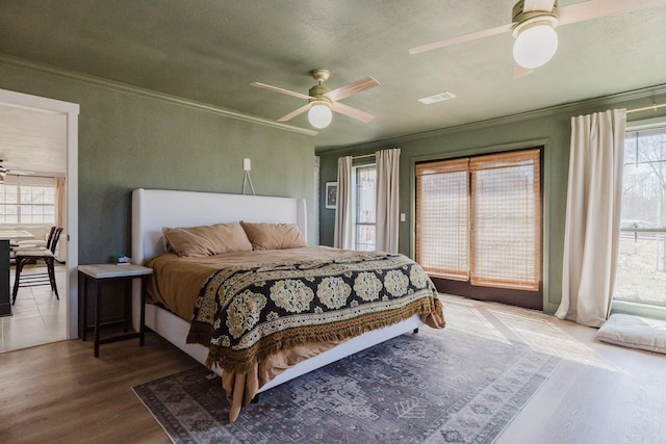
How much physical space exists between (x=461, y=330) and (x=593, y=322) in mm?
1469

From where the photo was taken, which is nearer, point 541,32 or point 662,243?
point 541,32

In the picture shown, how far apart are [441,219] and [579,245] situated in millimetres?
1739

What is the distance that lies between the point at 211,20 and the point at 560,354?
370 cm

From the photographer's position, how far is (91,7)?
2.21 metres

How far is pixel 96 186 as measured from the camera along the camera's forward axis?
3.39 metres

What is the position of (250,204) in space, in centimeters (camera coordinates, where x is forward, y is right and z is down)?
(448, -107, -23)

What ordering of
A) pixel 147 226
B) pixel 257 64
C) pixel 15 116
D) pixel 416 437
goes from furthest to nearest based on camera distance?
pixel 15 116
pixel 147 226
pixel 257 64
pixel 416 437

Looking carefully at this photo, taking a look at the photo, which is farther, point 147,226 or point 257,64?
point 147,226

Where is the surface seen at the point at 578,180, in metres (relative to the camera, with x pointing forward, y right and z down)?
(3.84, 2.71, -0.46)

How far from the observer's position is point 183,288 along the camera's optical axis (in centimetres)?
255

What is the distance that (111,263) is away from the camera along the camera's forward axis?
349 centimetres

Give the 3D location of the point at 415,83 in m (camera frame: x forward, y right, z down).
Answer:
(3.41, 0.81, -1.36)

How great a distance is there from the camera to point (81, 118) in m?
3.28

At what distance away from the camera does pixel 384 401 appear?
2125 mm

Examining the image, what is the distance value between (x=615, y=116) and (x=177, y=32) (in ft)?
13.8

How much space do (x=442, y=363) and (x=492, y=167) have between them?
2.97 metres

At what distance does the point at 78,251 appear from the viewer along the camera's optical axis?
3.29 meters

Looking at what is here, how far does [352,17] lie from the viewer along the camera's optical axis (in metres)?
2.27

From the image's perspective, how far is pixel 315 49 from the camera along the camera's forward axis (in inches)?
106

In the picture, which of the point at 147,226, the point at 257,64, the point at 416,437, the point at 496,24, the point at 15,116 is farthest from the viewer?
the point at 15,116

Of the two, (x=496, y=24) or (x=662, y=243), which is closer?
(x=496, y=24)

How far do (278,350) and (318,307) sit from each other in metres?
0.40
